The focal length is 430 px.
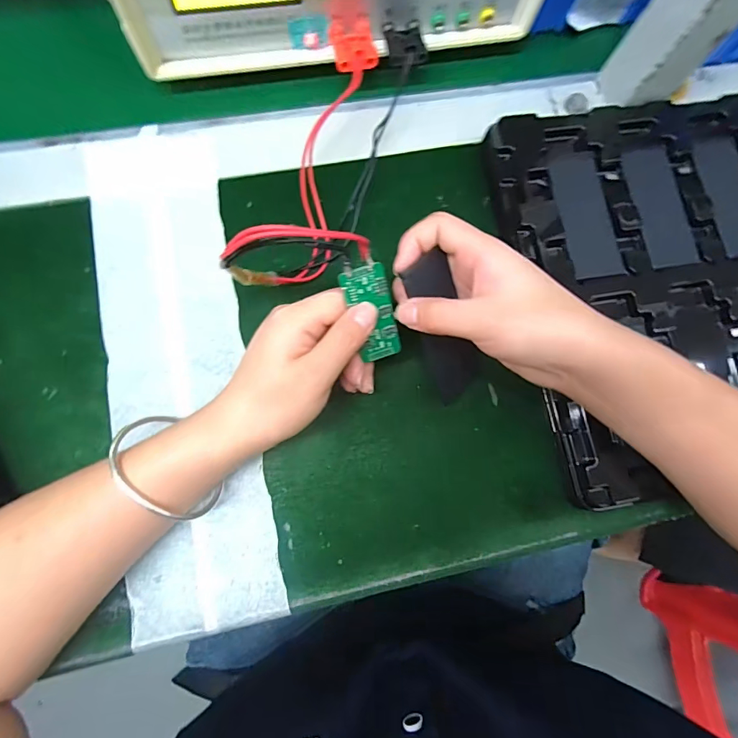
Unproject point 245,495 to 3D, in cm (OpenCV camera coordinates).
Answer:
(-8.0, 8.1, 27.5)

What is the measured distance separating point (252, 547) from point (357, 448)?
0.090 metres

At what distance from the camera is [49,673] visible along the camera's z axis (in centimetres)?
23.5

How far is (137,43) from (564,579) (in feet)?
2.082

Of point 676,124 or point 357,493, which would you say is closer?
point 357,493

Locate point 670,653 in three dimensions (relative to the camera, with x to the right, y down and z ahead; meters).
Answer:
(0.656, 0.620, 0.941)

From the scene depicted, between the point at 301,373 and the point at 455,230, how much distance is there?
115mm

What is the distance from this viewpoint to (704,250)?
311 millimetres

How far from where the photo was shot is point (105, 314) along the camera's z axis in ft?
0.945

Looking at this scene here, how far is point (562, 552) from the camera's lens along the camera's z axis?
50.4cm

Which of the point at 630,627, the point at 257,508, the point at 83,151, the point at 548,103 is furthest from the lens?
the point at 630,627

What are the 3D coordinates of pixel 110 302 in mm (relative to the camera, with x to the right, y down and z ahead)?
(-176, -45, 290)

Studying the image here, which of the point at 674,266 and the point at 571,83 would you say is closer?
the point at 674,266

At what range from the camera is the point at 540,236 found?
29.9 cm

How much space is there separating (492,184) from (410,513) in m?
0.248

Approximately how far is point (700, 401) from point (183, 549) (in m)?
0.305

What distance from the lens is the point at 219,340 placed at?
0.292 metres

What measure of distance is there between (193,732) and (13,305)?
29.3 cm

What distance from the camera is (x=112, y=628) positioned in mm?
253

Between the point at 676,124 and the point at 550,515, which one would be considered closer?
the point at 550,515

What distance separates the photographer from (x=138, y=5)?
260 millimetres

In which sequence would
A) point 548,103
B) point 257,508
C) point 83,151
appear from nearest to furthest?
point 257,508 → point 83,151 → point 548,103

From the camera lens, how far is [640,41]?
0.305 meters
